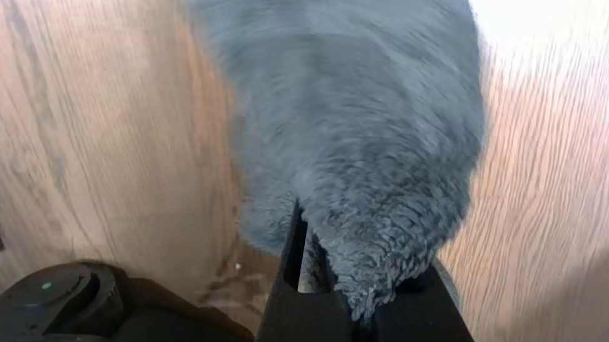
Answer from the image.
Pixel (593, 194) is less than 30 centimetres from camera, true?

no

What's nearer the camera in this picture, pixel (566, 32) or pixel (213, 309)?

That would be pixel (566, 32).

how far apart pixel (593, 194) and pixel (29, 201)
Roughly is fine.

Close to 70 centimetres.

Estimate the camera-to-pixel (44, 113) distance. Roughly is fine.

Somewhere near 45 centimetres.

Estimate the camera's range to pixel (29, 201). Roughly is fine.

Roughly 50 centimetres.

